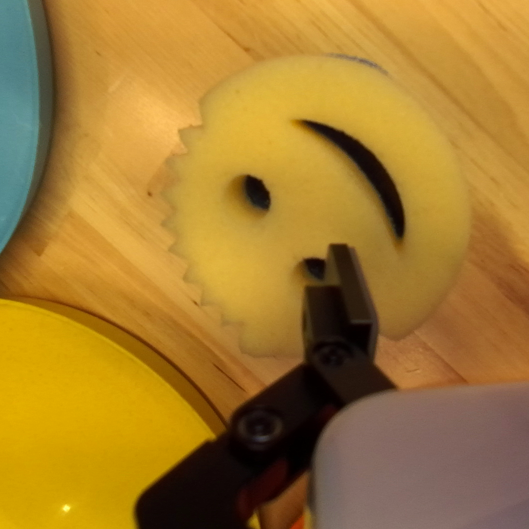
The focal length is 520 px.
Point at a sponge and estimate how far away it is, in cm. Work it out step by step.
Position in the image: (318, 204)
Opposite edges: (171, 230), (463, 175)
Apparent size = √((463 - 171)² + (230 - 175)²) = 297 px
True size ≈ 10.1 cm
Depth = focal length · true size / apparent size = 520 · 10.1 / 297 = 17.7 cm
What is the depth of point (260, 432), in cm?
9.7
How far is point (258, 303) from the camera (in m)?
0.191
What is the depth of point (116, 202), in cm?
23.1
